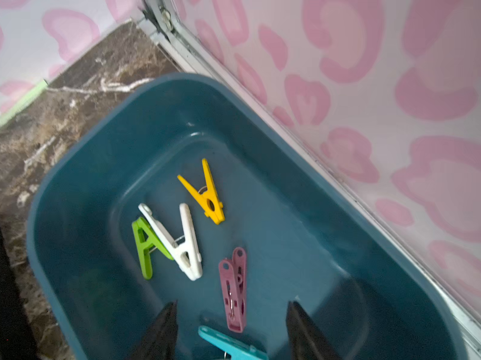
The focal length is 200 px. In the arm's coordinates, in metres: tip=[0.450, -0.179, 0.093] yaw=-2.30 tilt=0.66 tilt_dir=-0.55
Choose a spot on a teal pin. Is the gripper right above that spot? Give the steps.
Teal pin: pixel (231, 344)
Spot straight below the gripper: (243, 263)
Gap right in the image ≈ -0.008 m
Gap up in the image ≈ -0.051 m
Image right, in the arm's axes = (cos(yaw), sin(yaw)) = (cos(-2.30), sin(-2.30)) = (-0.666, -0.746)
Image up, in the arm's axes = (-sin(yaw), cos(yaw)) = (0.746, -0.666)
Move = gap right × image right + gap up × image up = -0.008 × (-0.666, -0.746) + (-0.051) × (0.746, -0.666) = (-0.033, 0.040) m
Goal = tip + move = (0.450, -0.179) + (-0.033, 0.040) = (0.417, -0.139) m
Distance to move = √((-0.033)² + 0.040²) = 0.052 m
Lined up (within 0.02 m)? 0.052 ≥ 0.02, so no
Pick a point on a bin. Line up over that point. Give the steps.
Bin: pixel (75, 162)
Spot straight below the gripper: (243, 263)
Gap right in the image ≈ -0.115 m
Gap up in the image ≈ 0.069 m
Image right, in the arm's axes = (cos(yaw), sin(yaw)) = (cos(-2.30), sin(-2.30)) = (-0.666, -0.746)
Image up, in the arm's axes = (-sin(yaw), cos(yaw)) = (0.746, -0.666)
Move = gap right × image right + gap up × image up = -0.115 × (-0.666, -0.746) + 0.069 × (0.746, -0.666) = (0.128, 0.040) m
Goal = tip + move = (0.450, -0.179) + (0.128, 0.040) = (0.578, -0.139) m
Distance to move = √(0.128² + 0.040²) = 0.134 m
Lined up to begin with (within 0.02 m)? 0.134 ≥ 0.02, so no
